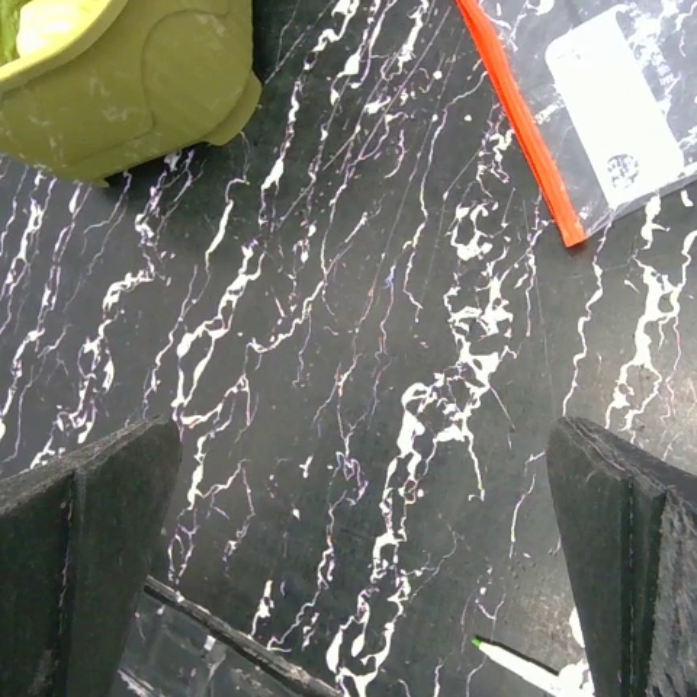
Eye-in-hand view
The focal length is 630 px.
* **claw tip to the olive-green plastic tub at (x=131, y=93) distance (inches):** 17
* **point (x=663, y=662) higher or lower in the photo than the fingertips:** lower
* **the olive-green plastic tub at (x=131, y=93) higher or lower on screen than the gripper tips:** higher
